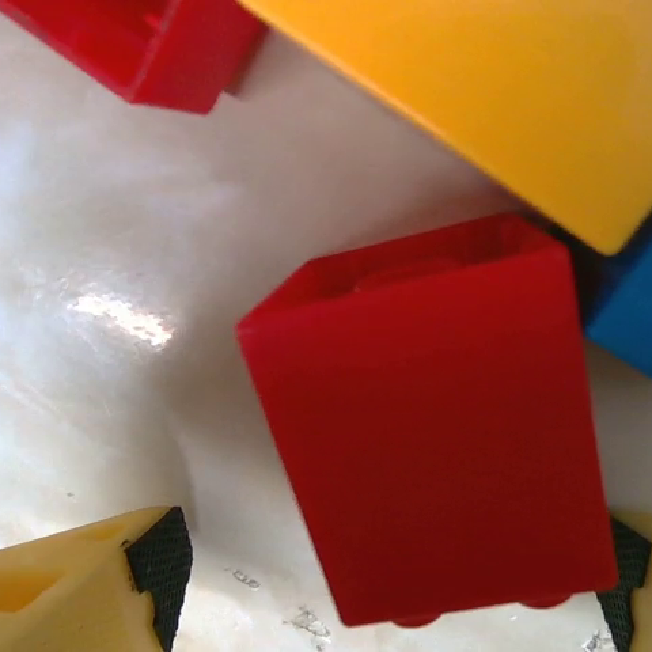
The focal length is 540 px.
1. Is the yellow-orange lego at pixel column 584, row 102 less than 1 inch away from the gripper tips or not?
no
